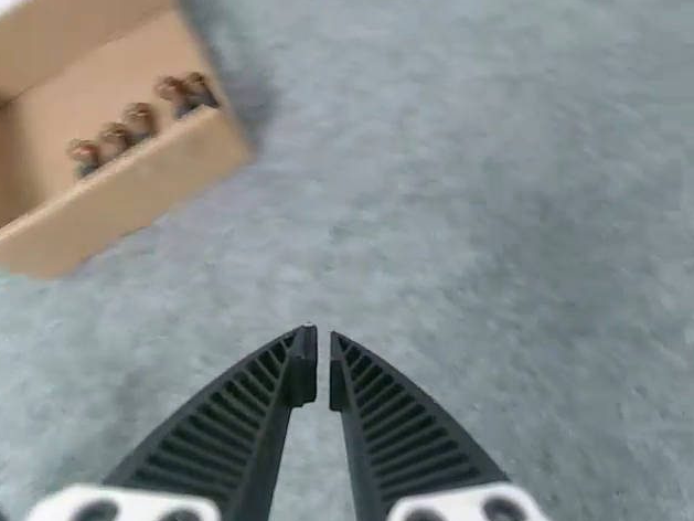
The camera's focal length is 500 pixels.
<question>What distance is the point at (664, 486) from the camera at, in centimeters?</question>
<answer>26.6 cm</answer>
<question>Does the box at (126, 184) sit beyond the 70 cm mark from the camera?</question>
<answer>no</answer>
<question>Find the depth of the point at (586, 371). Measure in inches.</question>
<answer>11.5 in</answer>
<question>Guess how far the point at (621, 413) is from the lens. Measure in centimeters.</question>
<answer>28.1 cm</answer>
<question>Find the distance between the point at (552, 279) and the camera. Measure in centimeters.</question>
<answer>30.9 cm</answer>
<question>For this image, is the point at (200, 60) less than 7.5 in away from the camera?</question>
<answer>no</answer>
